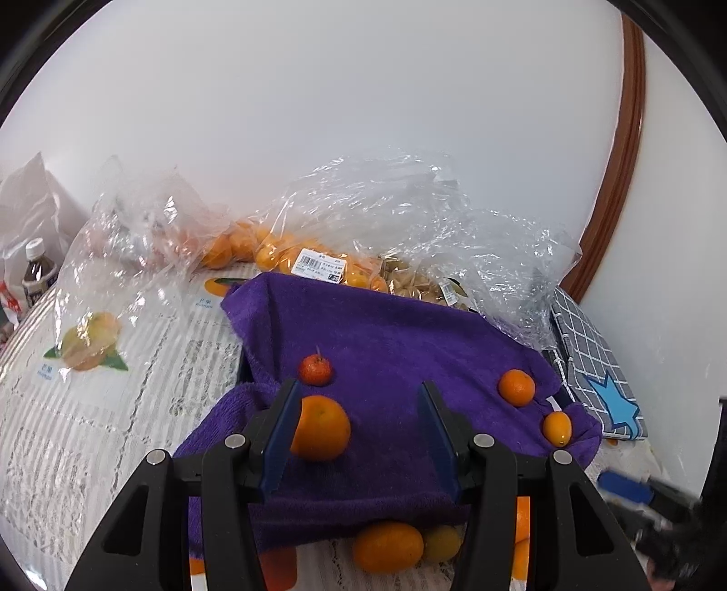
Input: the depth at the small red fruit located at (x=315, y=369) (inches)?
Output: Its depth is about 7.6 inches.
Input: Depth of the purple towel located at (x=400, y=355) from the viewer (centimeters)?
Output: The camera is 26.8 centimeters from the purple towel located at (x=400, y=355).
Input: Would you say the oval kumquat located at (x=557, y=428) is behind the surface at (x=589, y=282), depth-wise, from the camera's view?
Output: nope
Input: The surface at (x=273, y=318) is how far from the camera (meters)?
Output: I'd say 0.229 meters.
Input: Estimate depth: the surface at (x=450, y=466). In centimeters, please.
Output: 7.2 centimeters or so.
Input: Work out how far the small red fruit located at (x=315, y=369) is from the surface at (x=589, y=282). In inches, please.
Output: About 28.9 inches apart.
